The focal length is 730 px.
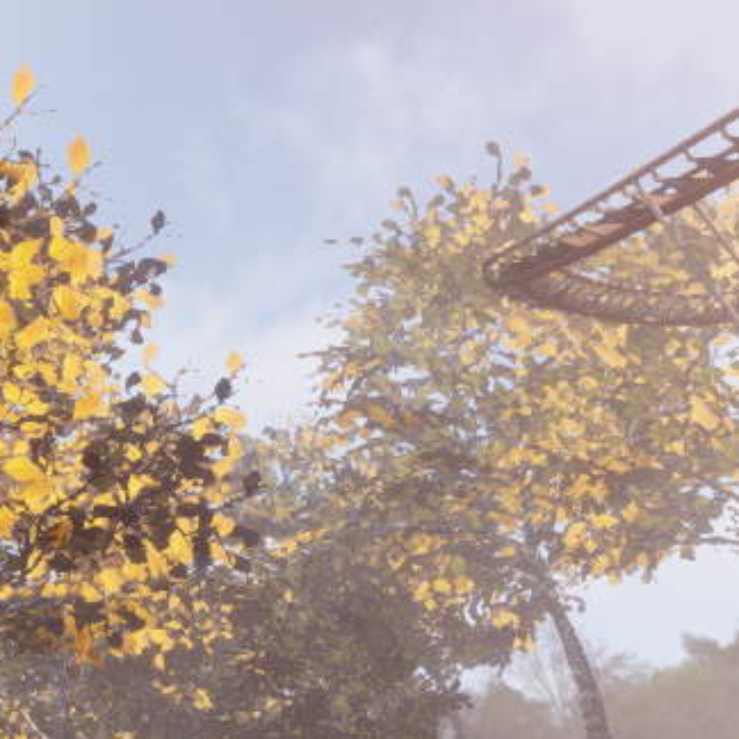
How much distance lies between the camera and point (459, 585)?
53.0m

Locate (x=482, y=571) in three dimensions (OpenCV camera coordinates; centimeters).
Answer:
(737, 1387, 5360)

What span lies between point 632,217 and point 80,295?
2088 centimetres

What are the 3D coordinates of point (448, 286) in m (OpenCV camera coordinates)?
(5.02, -5.86, 51.21)

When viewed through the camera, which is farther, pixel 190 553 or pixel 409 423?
pixel 409 423

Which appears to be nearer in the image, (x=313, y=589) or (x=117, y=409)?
(x=313, y=589)

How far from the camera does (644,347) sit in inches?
1718

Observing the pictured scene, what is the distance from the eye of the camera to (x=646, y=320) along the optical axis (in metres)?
36.2

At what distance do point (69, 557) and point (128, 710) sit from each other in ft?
101

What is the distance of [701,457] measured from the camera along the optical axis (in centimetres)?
4149

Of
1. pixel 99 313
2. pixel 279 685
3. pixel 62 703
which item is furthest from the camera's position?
pixel 62 703

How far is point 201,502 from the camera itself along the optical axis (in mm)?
26342

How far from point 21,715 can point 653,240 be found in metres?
47.1

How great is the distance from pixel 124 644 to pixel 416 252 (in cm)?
3005

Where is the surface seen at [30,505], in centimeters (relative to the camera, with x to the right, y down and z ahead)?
(-1132, 450, 2312)

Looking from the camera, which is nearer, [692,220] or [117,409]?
[692,220]

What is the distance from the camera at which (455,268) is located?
163 ft

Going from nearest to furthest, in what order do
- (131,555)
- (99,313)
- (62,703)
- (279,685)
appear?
(131,555)
(99,313)
(279,685)
(62,703)

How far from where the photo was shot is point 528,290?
28193 millimetres

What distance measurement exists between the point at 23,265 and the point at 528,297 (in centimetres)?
2314

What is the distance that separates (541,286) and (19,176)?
78.5ft

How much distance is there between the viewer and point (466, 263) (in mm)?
53656

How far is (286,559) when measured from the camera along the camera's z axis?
48.0 metres
